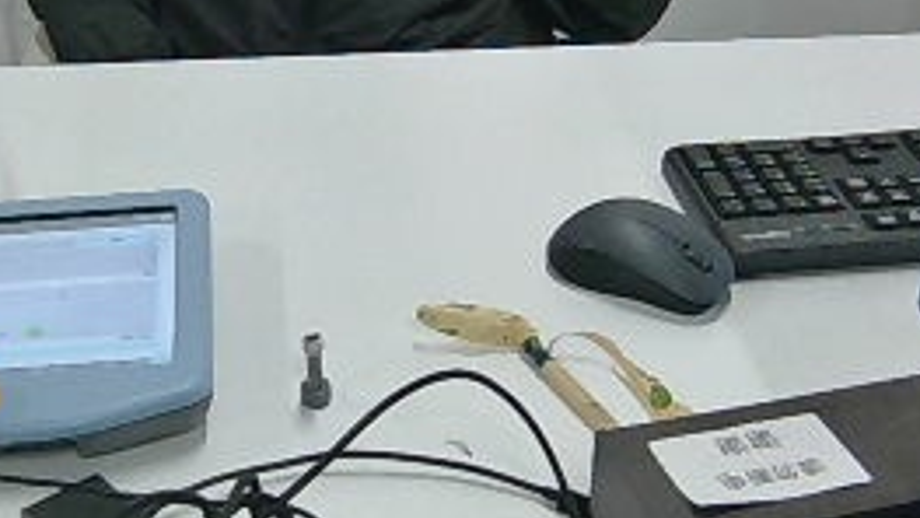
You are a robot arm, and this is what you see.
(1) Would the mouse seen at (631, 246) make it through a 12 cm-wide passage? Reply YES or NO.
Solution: YES
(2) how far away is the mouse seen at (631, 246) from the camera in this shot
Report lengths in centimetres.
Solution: Approximately 91.5 cm
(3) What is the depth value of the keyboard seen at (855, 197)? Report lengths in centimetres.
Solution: Approximately 97.4 cm
